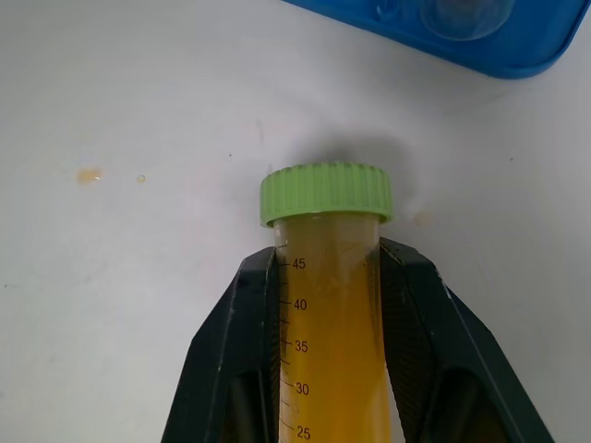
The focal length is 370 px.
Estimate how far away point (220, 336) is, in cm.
6.5
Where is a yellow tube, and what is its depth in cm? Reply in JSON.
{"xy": [333, 391], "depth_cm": 8.3}
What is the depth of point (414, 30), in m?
0.12
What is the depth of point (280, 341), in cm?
8.9
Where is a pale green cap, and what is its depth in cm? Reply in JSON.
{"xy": [312, 188], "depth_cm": 8.5}
